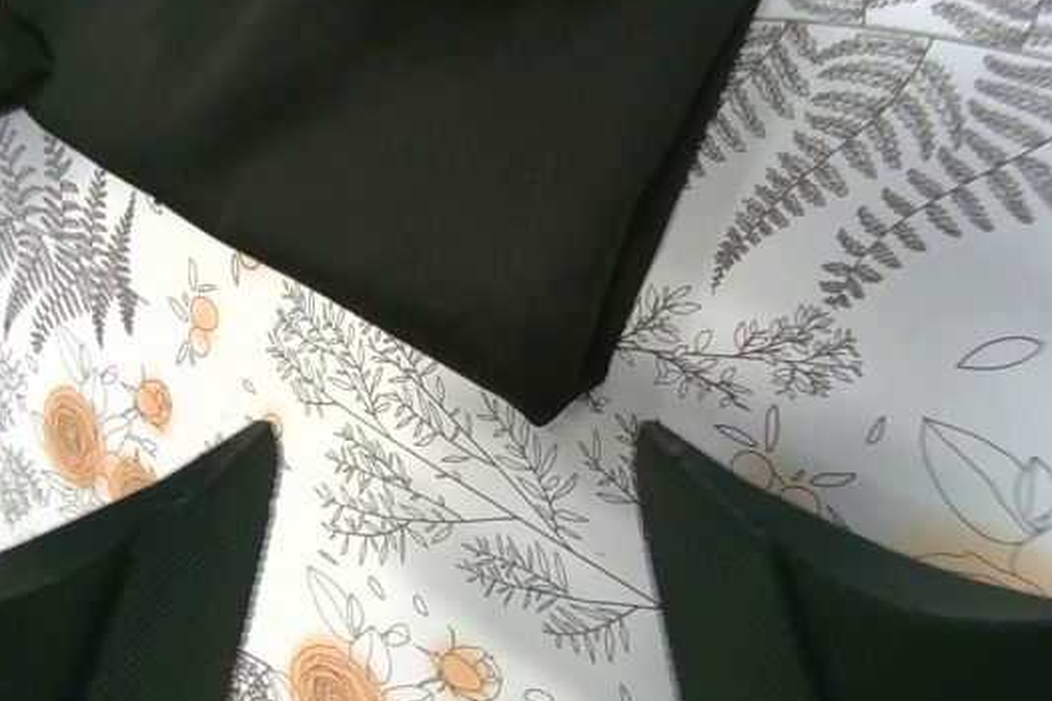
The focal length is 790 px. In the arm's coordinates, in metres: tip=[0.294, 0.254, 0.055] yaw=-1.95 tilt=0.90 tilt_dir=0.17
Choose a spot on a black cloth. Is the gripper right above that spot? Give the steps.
Black cloth: pixel (423, 77)
Going straight down, the gripper lands at: (547, 401)
Error right in the image ≈ -0.031 m
Error up in the image ≈ 0.074 m
Image right, in the arm's axes = (cos(yaw), sin(yaw)) = (cos(-1.95), sin(-1.95)) = (-0.370, -0.929)
Image up, in the arm's axes = (-sin(yaw), cos(yaw)) = (0.929, -0.370)
Move = error right × image right + error up × image up = -0.031 × (-0.370, -0.929) + 0.074 × (0.929, -0.370) = (0.080, 0.001) m
Target = tip + move = (0.294, 0.254) + (0.080, 0.001) = (0.374, 0.255) m
Length of the move = √(0.080² + 0.001²) = 0.080 m
Lined up (within 0.02 m)? 0.080 ≥ 0.02, so no
